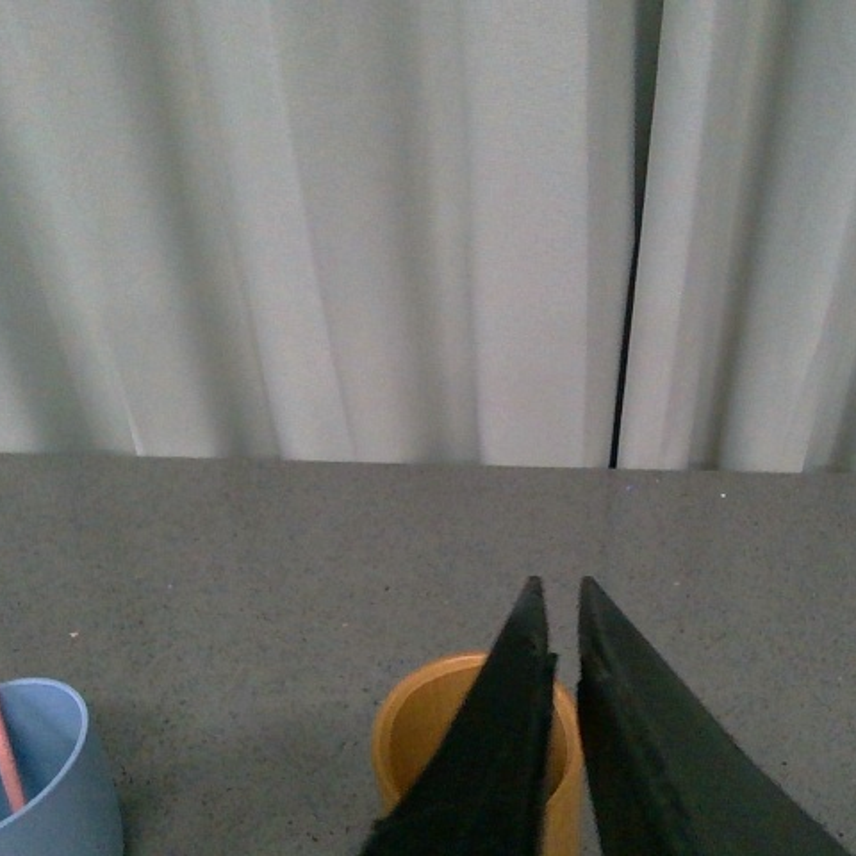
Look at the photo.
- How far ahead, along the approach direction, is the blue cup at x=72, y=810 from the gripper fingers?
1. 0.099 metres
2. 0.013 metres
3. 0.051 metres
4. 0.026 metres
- 1
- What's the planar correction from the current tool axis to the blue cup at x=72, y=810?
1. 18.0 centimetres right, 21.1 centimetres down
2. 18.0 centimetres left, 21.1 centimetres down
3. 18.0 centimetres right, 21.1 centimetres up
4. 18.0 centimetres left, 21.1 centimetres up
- 2
